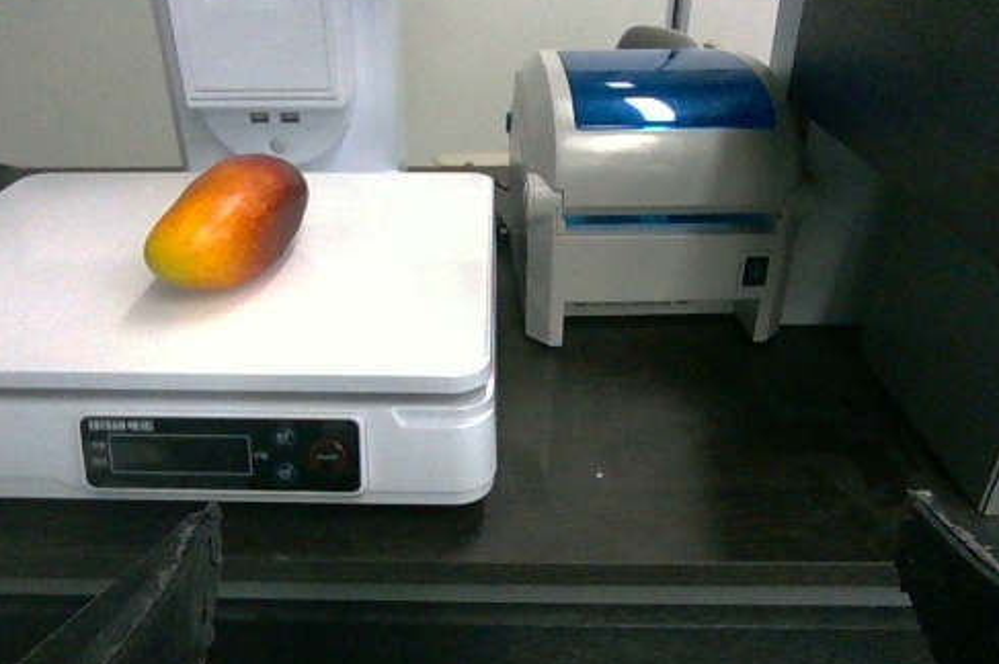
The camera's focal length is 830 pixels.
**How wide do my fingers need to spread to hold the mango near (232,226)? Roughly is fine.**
approximately 2 inches

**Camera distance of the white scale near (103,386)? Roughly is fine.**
approximately 15 inches

